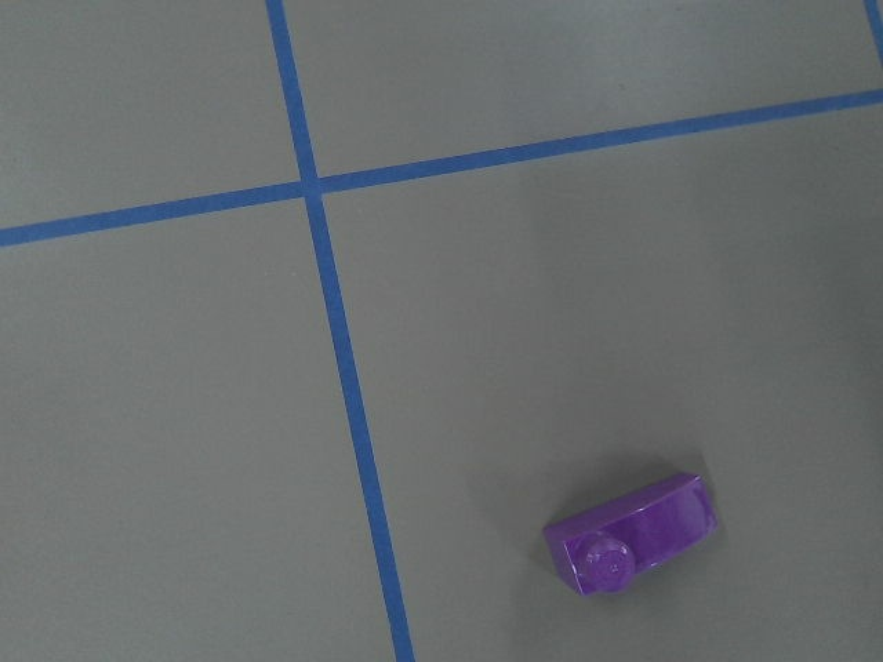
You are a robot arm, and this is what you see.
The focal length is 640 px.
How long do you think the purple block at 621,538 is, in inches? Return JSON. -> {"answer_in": 3.6}
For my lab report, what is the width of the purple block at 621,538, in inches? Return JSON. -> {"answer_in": 1.6}
